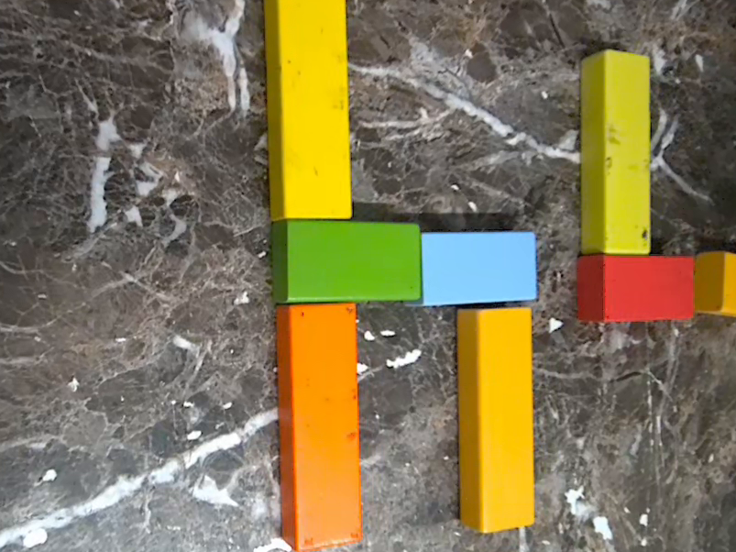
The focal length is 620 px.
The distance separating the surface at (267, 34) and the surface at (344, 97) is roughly 0.038 metres.
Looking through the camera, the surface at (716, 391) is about 0.384 metres away.
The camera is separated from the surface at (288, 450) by 0.237 metres.
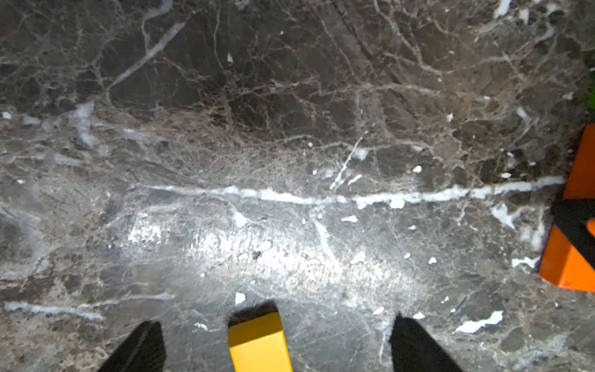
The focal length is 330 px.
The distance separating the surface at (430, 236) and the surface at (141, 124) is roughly 0.166 metres.
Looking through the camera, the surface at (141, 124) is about 0.151 metres away.
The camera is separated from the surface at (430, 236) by 0.199 metres.
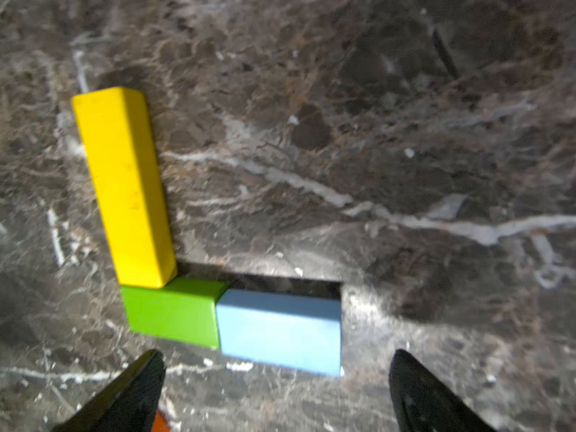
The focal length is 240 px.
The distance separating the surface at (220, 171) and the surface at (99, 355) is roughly 0.176 metres.
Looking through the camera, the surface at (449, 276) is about 0.101 metres away.
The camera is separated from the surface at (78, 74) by 0.117 metres.
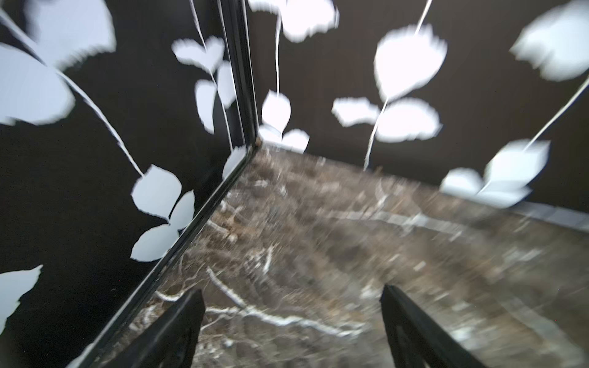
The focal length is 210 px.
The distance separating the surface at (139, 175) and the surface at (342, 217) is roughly 0.329 metres.
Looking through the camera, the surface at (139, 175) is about 0.296 metres away.
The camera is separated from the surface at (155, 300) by 0.285 metres.
